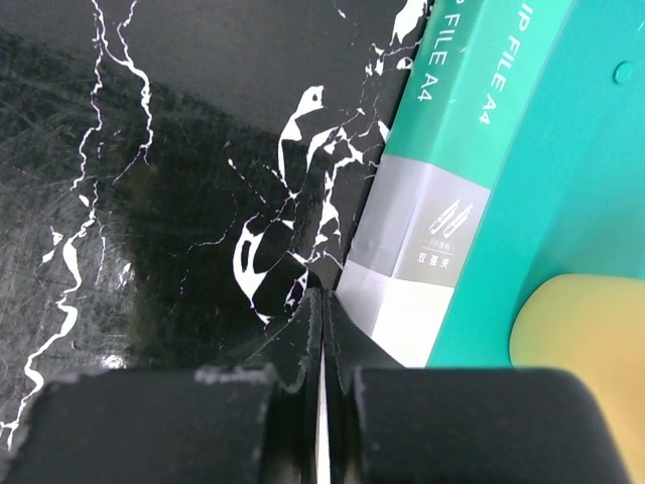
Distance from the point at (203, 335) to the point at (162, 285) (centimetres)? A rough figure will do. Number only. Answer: 2
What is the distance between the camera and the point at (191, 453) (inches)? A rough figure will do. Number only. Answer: 1
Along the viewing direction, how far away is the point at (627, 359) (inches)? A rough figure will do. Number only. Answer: 5
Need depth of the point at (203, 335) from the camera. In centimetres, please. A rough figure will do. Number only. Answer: 14
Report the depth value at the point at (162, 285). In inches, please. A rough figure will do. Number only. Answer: 5
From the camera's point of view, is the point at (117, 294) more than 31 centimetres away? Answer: no
